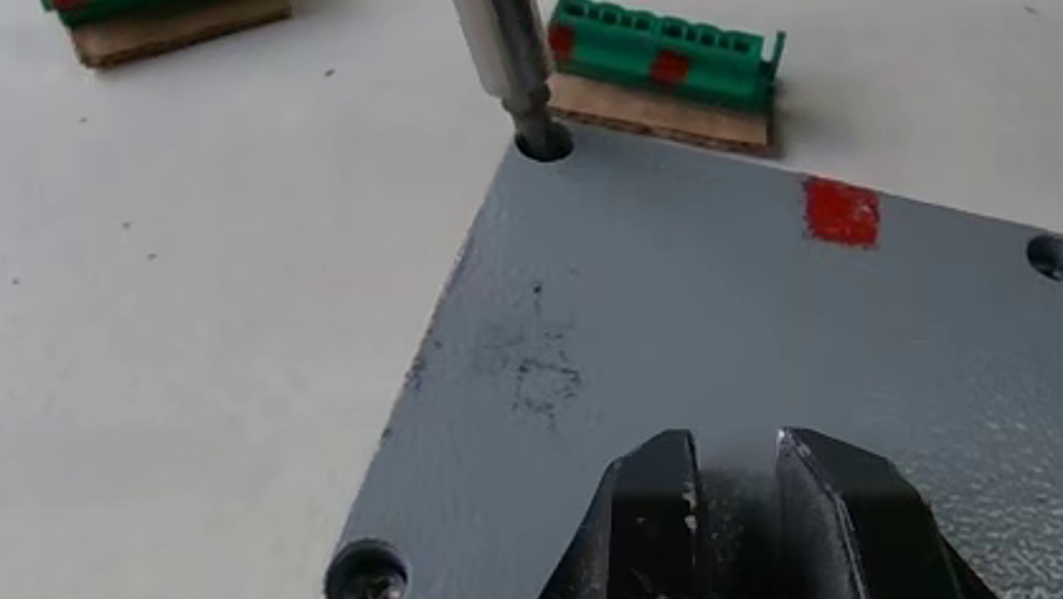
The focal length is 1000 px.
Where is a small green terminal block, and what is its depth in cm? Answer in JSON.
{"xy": [599, 41], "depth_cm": 20.4}
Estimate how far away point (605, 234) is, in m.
0.123
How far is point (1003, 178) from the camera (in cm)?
21.4
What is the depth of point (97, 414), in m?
0.164
